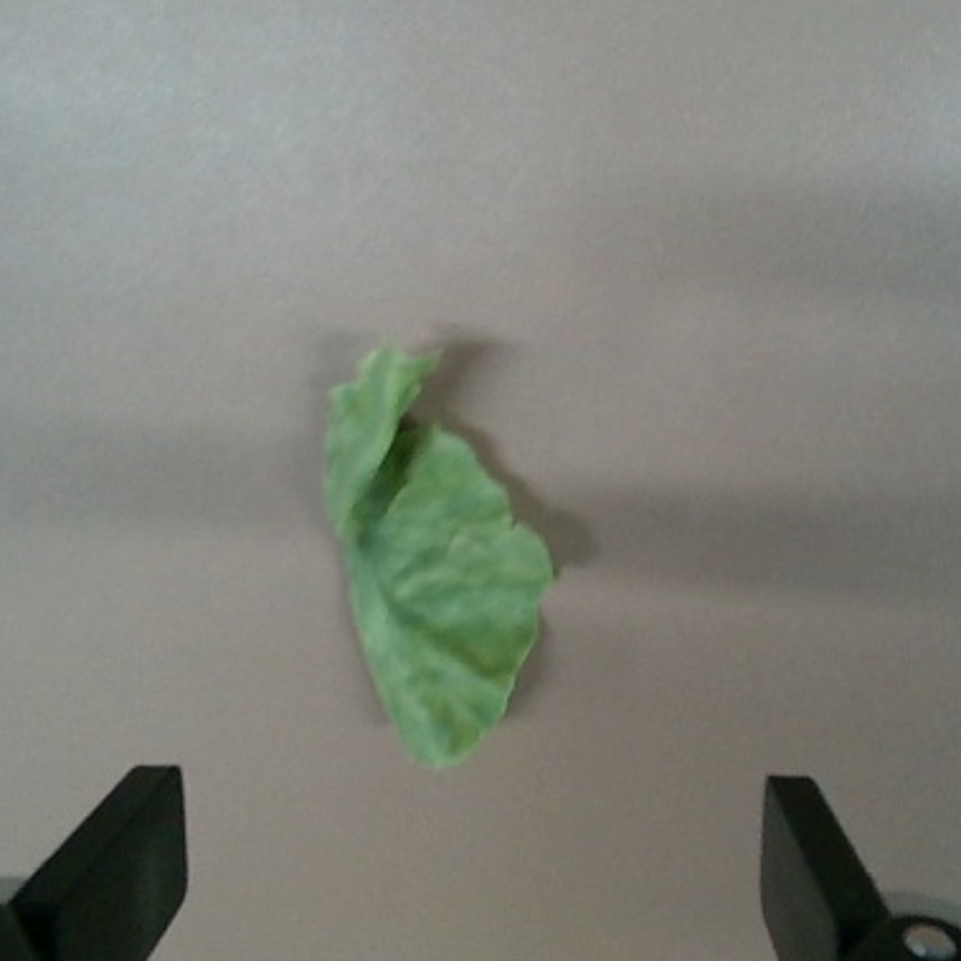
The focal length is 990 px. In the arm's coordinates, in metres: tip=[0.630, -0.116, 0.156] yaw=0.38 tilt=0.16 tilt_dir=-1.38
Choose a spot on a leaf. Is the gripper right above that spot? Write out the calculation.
Leaf: at (447, 574)
Spot straight below the gripper: (517, 544)
Offset right in the image ≈ -0.024 m
Offset up in the image ≈ -0.013 m
Image right, in the arm's axes = (cos(yaw), sin(yaw)) = (cos(0.38), sin(0.38)) = (0.929, 0.371)
Image up, in the arm's axes = (-sin(yaw), cos(yaw)) = (-0.371, 0.929)
Move = offset right * image right + offset up * image up = -0.024 * (0.929, 0.371) + (-0.013) * (-0.371, 0.929) = (-0.017, -0.021) m
New position = tip + move = (0.630, -0.116) + (-0.017, -0.021) = (0.613, -0.137) m
Distance to move = sqrt((-0.017)^2 + (-0.021)^2) = 0.027 m
Lined up (within 0.02 m)? 0.027 >= 0.02, so no
